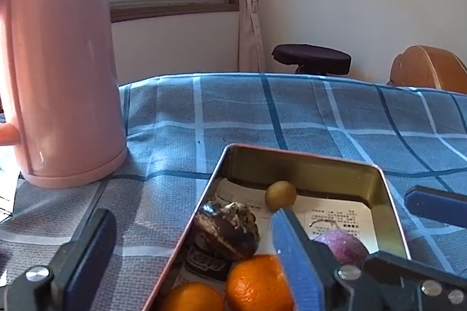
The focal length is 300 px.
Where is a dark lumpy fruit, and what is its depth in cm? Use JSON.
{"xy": [225, 233], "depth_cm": 16.1}
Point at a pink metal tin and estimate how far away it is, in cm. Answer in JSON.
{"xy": [304, 162], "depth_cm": 25.9}
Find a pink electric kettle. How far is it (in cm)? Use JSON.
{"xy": [44, 76], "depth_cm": 25.1}
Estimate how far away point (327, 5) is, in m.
2.140
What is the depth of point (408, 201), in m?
0.135
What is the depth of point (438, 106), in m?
0.415
